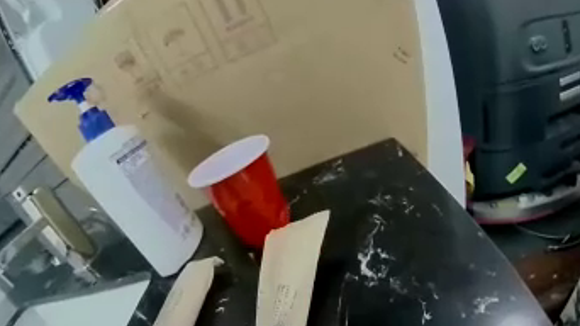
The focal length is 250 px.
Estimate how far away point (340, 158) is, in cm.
28.9
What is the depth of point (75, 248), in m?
0.341
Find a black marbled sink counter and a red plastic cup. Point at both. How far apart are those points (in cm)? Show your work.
Black marbled sink counter: pixel (423, 260), depth ~ 14.7 cm
Red plastic cup: pixel (245, 191), depth ~ 18.7 cm
Gap across the image ~ 12.4 cm
Depth gap = 18.7 - 14.7 = 4.0 cm
Distance = sqrt(gap across the image**2 + depth gap**2) = sqrt(12.4**2 + 4.0**2) = 13.0 cm
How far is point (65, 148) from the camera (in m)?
0.287
